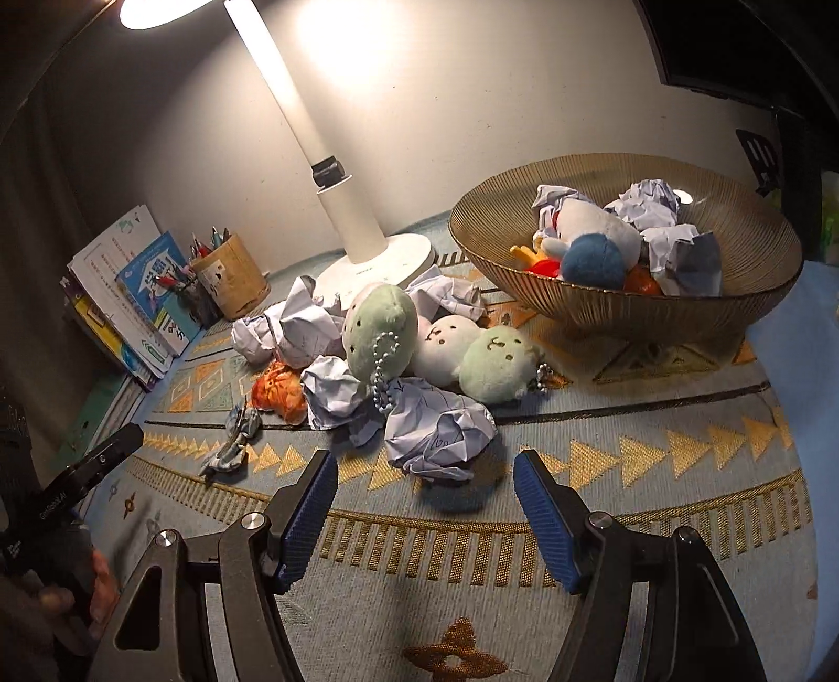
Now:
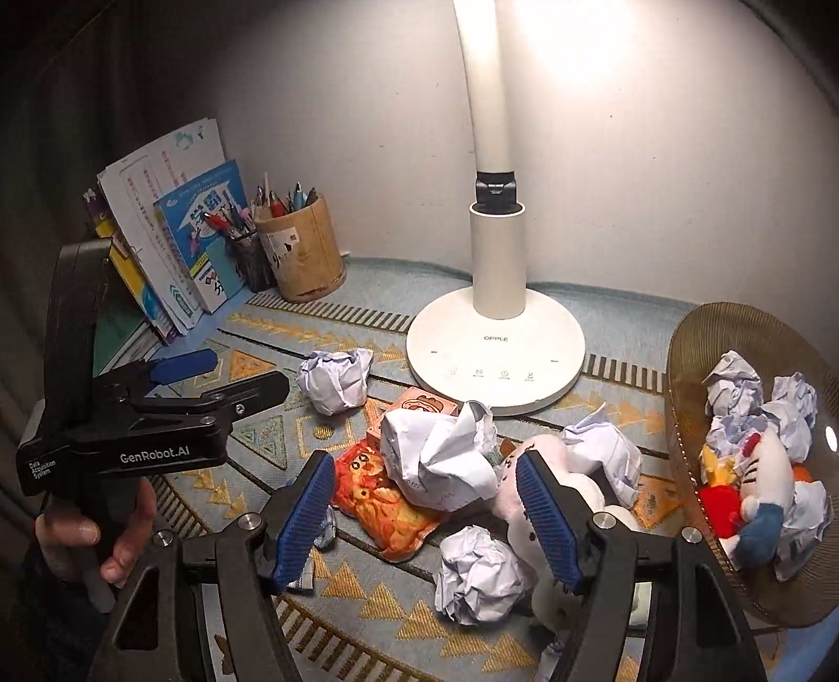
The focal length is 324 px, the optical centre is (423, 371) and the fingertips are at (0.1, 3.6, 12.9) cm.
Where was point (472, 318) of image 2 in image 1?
[349, 268]
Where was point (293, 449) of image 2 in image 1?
[237, 396]
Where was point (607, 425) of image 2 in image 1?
[438, 276]
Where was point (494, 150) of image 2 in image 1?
[313, 147]
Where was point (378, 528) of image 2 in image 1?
[280, 399]
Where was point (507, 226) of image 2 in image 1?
[341, 191]
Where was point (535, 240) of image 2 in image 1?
[382, 199]
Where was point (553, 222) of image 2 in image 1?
[390, 179]
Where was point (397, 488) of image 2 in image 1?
[288, 367]
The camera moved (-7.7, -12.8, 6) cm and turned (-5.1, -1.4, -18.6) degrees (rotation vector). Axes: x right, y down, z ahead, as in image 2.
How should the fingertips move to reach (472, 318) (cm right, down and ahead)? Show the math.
In image 1: (349, 268)
Lens distortion: too large to triangulate
Depth by eye ≈ 29.8 cm
Right of the camera ≈ 4.6 cm
Down from the camera ≈ -5.0 cm
Offset = (right, down, depth) - fingertips = (4.6, -5.0, 29.8) - (0.1, 3.6, 12.9) = (4.5, -8.6, 16.9) cm
Is that point where the fingertips would close? no
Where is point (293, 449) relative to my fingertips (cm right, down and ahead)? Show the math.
In image 1: (237, 396)
Lens distortion: too large to triangulate
Depth by eye ≈ 24.6 cm
Right of the camera ≈ -10.7 cm
Down from the camera ≈ 6.4 cm
Offset = (right, down, depth) - fingertips = (-10.7, 6.4, 24.6) - (0.1, 3.6, 12.9) = (-10.8, 2.8, 11.7) cm
Is that point where the fingertips would close? no
